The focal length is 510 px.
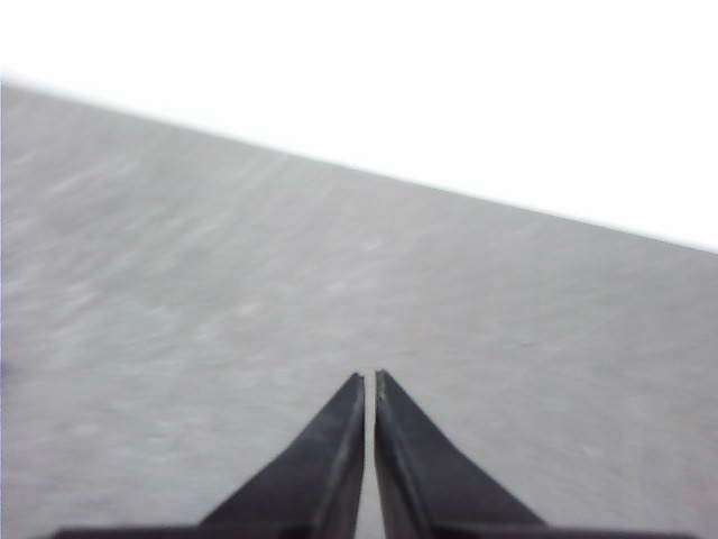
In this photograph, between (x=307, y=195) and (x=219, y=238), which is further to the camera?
(x=307, y=195)

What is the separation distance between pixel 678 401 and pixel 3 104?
2.837 feet

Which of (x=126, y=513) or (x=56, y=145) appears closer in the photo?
(x=126, y=513)

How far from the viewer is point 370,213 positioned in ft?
1.988

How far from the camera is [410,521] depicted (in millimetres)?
74

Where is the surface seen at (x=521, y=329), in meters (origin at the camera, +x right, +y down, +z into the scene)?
(0.143, 0.058, 0.476)

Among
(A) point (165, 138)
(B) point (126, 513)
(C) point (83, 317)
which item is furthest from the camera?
(A) point (165, 138)

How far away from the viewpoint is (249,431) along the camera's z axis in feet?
1.126

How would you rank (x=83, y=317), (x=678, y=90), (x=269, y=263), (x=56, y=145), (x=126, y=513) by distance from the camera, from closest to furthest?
(x=126, y=513) → (x=83, y=317) → (x=269, y=263) → (x=678, y=90) → (x=56, y=145)

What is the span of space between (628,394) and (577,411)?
5.9cm

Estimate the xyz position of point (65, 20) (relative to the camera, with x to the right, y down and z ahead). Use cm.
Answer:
(-41.9, -34.2, 70.2)

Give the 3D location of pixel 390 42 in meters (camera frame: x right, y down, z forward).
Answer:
(0.027, -0.276, 0.623)

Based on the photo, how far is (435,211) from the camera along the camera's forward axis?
2.088 feet

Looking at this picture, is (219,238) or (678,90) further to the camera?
(678,90)

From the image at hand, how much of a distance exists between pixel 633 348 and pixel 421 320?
0.201 m

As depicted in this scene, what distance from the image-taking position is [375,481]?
0.329m

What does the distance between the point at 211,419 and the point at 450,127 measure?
47.7 cm

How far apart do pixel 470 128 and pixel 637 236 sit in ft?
0.850

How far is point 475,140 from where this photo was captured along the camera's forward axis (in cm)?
66.6

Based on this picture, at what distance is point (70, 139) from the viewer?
2.091ft

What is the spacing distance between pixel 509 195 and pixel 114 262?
492mm

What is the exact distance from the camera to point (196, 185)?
595 millimetres

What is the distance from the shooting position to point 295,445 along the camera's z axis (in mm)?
88
